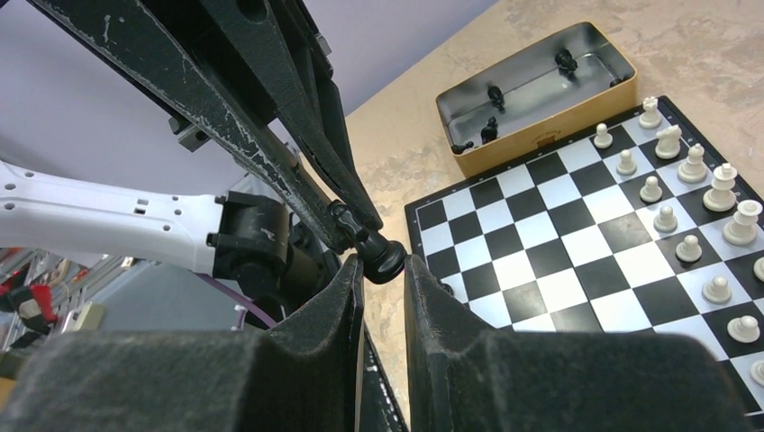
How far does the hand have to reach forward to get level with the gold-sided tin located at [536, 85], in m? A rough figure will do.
That'd be 0.34 meters.
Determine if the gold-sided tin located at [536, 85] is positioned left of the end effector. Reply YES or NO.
NO
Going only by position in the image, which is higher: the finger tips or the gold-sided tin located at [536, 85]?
The gold-sided tin located at [536, 85] is higher in the image.
